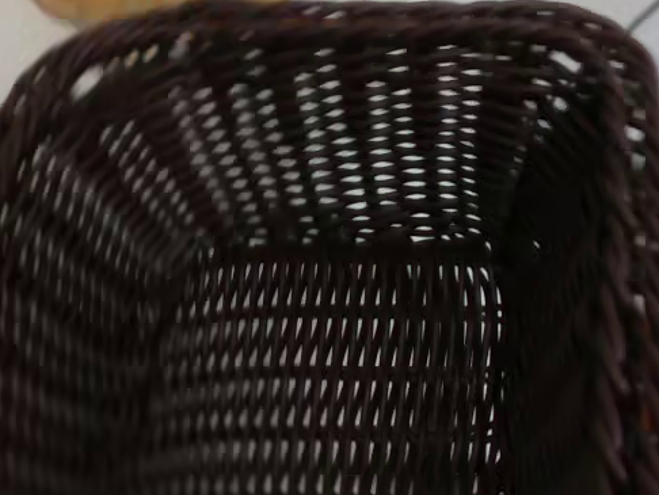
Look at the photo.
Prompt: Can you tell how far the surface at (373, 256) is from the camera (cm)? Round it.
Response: 37 cm

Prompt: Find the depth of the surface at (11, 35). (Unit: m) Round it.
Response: 0.41 m

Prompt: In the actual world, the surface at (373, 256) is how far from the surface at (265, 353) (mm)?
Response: 66 mm

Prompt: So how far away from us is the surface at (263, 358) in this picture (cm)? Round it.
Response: 35 cm

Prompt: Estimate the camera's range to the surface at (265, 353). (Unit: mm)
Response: 354 mm

